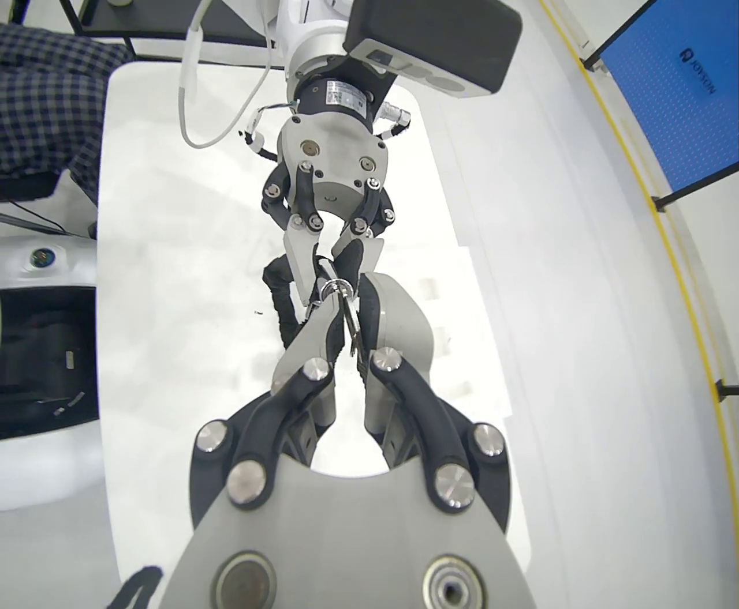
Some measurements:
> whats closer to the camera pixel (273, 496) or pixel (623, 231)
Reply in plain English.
Pixel (273, 496) is closer.
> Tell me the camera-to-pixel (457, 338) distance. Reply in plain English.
0.478m or so.
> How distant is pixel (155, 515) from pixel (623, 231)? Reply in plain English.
approx 2.493m
